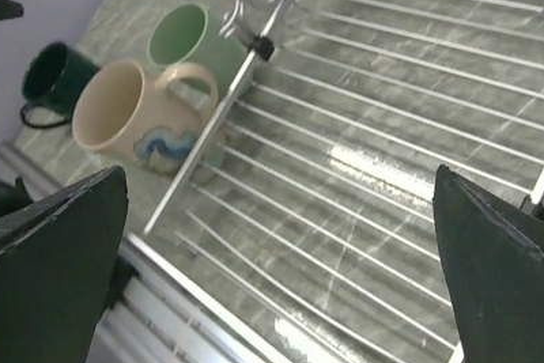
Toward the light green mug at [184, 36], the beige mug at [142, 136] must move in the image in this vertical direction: up.
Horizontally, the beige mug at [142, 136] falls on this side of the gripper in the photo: left
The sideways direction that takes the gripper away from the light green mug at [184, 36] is right.
